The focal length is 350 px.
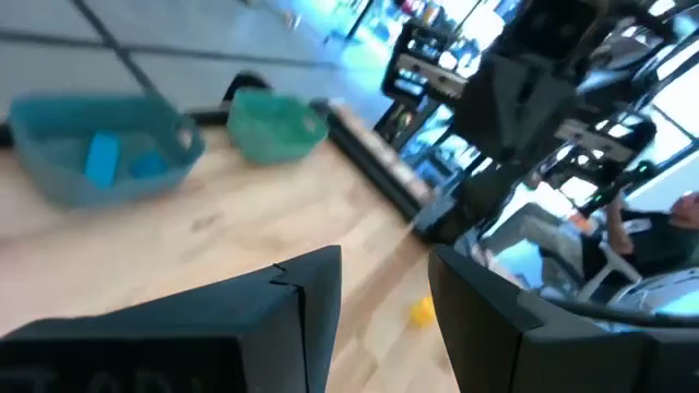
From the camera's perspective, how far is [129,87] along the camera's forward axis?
1.715 meters

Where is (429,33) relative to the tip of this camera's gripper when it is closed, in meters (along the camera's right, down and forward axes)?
(0.043, -0.136, 0.136)

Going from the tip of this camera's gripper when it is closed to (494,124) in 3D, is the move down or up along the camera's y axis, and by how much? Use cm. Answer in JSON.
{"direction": "up", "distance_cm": 6.5}

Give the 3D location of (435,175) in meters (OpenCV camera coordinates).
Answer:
(0.656, -0.201, 2.832)

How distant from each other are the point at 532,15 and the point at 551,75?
4.2 centimetres

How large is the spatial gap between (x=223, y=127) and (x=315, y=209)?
0.617 feet

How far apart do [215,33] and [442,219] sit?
263.3cm

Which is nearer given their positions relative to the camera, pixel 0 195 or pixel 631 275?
pixel 0 195

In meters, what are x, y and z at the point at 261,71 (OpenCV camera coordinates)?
(-0.678, -0.955, 2.612)

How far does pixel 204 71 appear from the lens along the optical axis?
7.223ft

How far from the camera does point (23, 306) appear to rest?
26.1 centimetres

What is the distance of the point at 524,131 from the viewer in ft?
0.653

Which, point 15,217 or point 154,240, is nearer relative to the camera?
point 15,217

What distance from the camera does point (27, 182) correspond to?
1.048 ft

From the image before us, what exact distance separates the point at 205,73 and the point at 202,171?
202.2 cm

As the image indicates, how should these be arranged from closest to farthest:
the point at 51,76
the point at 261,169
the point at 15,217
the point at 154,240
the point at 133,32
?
the point at 15,217 < the point at 154,240 < the point at 261,169 < the point at 51,76 < the point at 133,32

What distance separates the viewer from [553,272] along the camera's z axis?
2145 mm

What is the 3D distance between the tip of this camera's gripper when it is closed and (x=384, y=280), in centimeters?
43.6

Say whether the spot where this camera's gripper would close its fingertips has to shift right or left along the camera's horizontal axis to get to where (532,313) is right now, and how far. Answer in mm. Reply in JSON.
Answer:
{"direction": "right", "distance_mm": 22}

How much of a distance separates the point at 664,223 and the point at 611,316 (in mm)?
1796

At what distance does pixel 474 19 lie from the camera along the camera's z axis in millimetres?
3789

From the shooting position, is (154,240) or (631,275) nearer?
(154,240)

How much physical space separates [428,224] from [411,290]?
17.0cm

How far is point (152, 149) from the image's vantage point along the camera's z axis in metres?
0.424

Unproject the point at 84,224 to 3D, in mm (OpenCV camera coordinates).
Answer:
(-249, 22, 325)

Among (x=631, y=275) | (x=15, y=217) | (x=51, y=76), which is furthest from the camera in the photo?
(x=631, y=275)

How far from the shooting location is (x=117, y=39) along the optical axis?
1903mm
